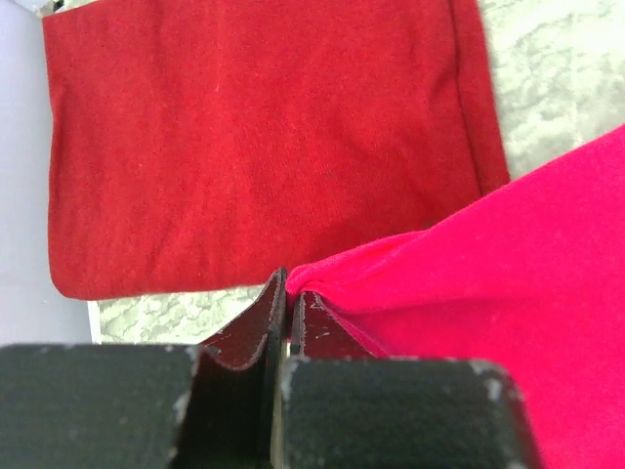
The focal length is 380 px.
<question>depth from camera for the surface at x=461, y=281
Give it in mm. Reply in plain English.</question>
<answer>The surface at x=461, y=281 lies at roughly 142 mm from the camera.</answer>
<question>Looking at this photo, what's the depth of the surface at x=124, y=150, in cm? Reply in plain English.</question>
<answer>The surface at x=124, y=150 appears at a camera distance of 23.8 cm.</answer>
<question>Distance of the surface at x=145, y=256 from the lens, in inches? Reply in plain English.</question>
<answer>The surface at x=145, y=256 appears at a camera distance of 8.7 in.</answer>
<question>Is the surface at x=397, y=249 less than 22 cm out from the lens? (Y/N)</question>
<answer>Y</answer>
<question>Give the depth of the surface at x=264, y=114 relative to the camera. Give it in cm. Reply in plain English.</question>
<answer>Relative to the camera, the surface at x=264, y=114 sits at a depth of 19.8 cm.</answer>
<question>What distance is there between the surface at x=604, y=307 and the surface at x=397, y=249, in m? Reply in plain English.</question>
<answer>The Euclidean distance from the surface at x=604, y=307 to the surface at x=397, y=249 measures 0.082 m.</answer>
